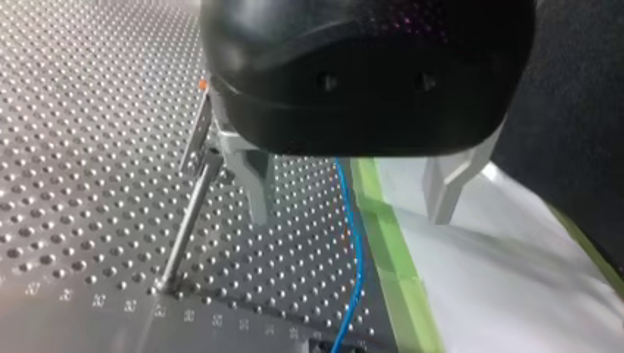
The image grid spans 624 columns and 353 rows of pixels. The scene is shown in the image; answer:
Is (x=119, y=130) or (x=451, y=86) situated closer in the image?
(x=451, y=86)

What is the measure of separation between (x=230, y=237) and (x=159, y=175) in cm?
9.2

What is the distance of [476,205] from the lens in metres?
0.671

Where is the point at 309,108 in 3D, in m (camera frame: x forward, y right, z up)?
(0.084, -0.001, 0.016)

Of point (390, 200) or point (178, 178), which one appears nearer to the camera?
point (178, 178)

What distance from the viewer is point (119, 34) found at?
599mm

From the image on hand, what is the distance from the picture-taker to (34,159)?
1.217ft

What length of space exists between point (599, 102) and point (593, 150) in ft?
0.258

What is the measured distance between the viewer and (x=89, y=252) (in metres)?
0.323

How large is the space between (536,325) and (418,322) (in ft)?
0.558

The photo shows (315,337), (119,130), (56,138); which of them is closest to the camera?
(315,337)

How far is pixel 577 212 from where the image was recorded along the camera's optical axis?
2.540 feet

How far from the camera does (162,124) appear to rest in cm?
48.2

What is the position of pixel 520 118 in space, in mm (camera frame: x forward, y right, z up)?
(829, 375, 133)

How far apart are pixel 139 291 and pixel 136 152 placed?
163 mm

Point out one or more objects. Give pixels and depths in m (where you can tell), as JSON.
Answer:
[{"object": "white sheet", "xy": [501, 280], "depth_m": 0.533}, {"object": "blue cable", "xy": [356, 249]}, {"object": "thin upright post", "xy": [187, 221], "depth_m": 0.294}]

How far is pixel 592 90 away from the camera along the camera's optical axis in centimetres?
72.5

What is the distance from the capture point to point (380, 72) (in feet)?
0.258
